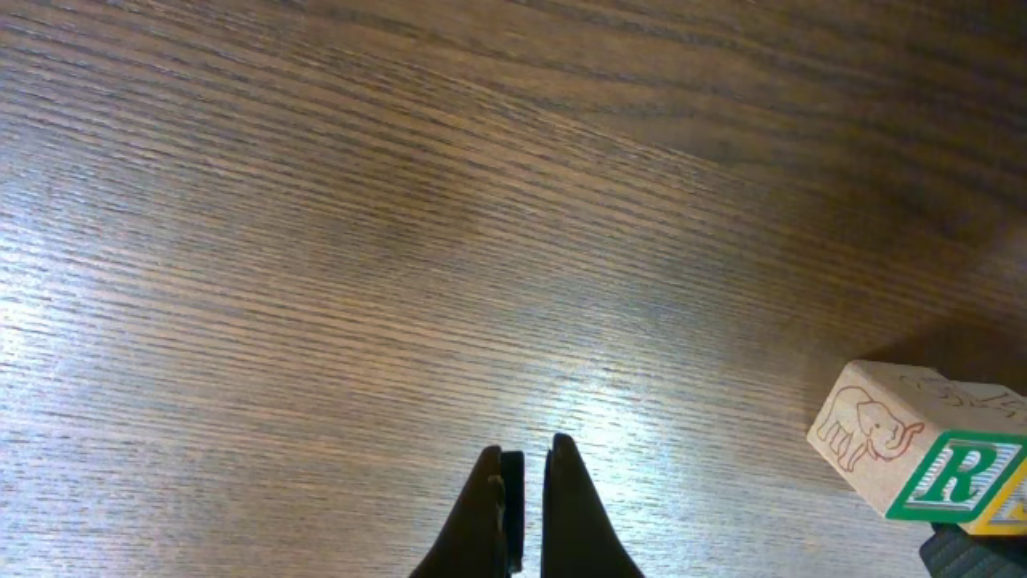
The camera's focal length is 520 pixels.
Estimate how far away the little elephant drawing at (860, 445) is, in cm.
14.4
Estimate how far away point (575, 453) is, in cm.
8.6
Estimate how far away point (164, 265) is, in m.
0.109
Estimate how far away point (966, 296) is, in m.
0.144
